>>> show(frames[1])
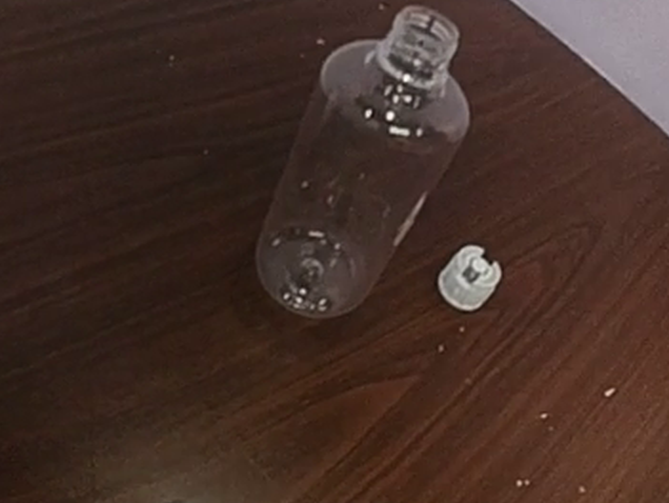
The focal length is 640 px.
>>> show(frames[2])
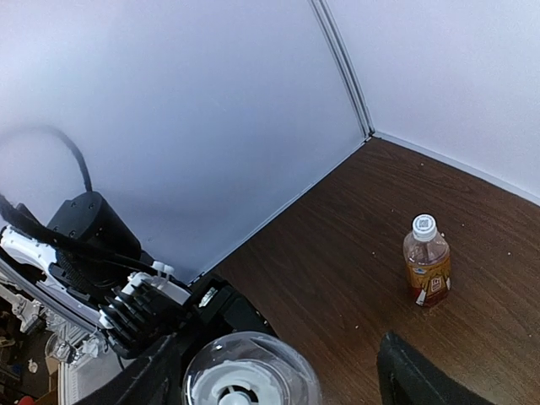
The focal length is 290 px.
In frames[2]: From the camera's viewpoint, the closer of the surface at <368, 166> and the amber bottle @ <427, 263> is the amber bottle @ <427, 263>.
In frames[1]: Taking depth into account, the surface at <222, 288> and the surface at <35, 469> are 14.0 cm apart.
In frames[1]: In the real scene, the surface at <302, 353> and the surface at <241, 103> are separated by 19.8 cm, point to point.
